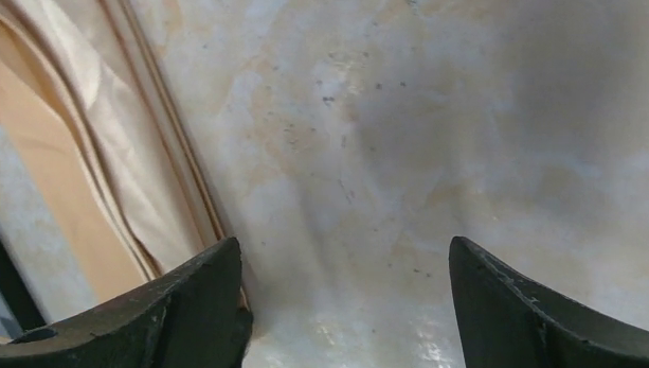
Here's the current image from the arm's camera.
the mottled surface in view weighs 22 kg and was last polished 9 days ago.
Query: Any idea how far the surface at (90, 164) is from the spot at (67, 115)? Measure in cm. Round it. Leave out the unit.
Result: 3
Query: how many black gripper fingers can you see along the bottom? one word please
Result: two
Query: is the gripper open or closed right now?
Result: it's open, with a wide gap between its fingertips.
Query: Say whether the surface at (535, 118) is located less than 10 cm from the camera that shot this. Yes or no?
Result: no
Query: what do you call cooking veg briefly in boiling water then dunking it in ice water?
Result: blanching
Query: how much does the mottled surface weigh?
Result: 22 kg
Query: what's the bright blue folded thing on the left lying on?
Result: the folded thing on the left is tan rather than blue, and it's lying on a mottled, stone-look surface.
